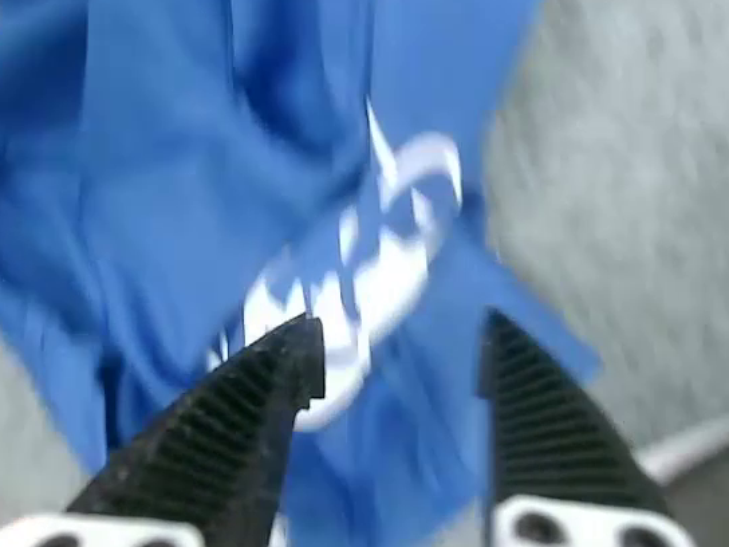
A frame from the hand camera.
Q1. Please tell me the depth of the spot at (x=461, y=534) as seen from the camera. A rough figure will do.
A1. 0.25 m.

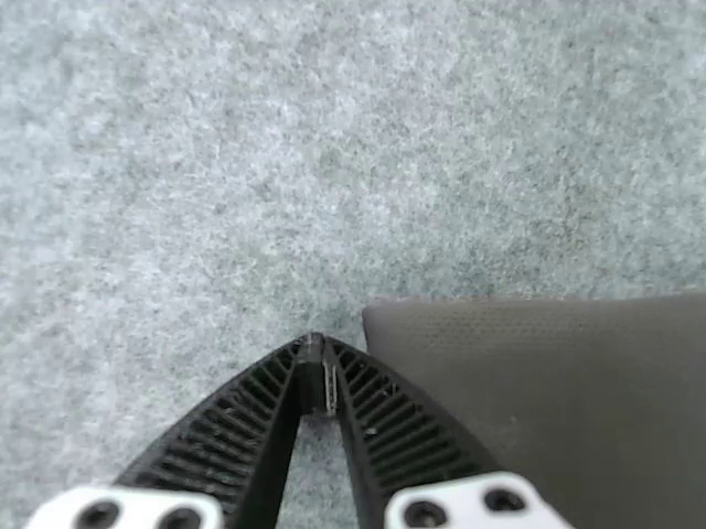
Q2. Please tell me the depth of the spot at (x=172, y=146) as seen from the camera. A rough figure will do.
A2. 0.12 m.

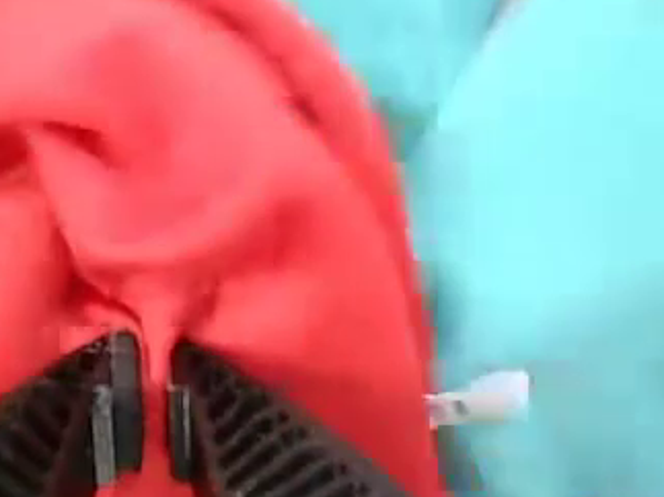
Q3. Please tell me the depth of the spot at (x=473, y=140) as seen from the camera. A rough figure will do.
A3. 0.18 m.

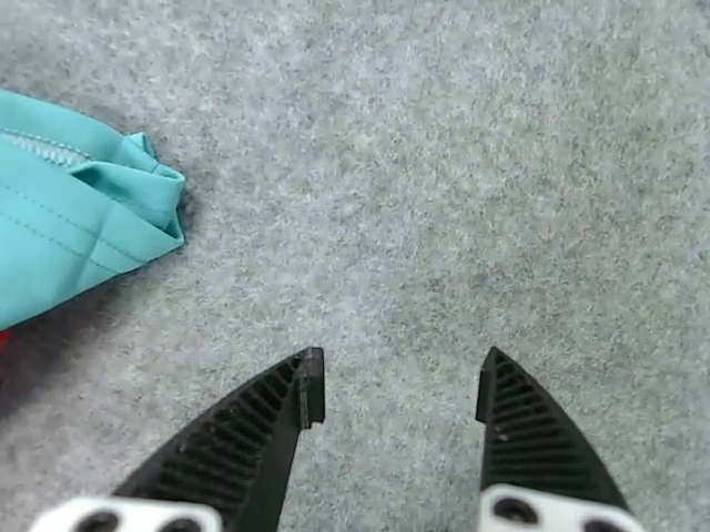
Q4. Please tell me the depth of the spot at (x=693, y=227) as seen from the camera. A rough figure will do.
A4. 0.19 m.

